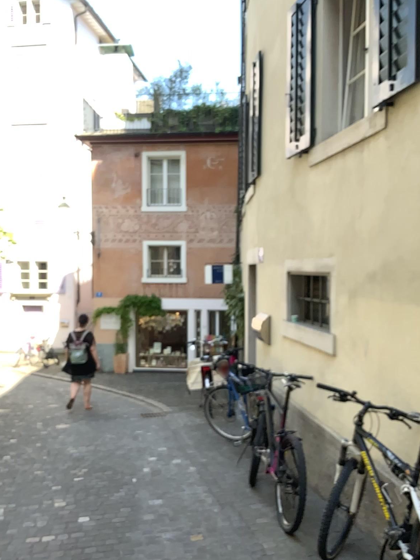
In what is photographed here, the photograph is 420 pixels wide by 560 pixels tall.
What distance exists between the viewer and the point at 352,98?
4.60 meters

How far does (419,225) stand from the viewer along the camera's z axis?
3.21 metres

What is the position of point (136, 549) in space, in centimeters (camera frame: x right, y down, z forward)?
(-48, 174, 372)

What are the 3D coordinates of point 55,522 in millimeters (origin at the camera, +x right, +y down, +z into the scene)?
(-1140, 1787, 4236)

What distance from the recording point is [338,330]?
436cm

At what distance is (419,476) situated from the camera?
120 inches

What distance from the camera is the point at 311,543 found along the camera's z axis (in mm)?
3699

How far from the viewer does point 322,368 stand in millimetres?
4673

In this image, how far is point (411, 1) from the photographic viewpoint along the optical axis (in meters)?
3.39

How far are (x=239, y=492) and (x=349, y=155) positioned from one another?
9.25ft

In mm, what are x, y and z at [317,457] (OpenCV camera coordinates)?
(869, 1437, 4685)

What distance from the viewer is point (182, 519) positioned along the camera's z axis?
4.21 metres

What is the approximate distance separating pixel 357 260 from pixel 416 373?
105 centimetres

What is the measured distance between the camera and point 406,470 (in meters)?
2.90
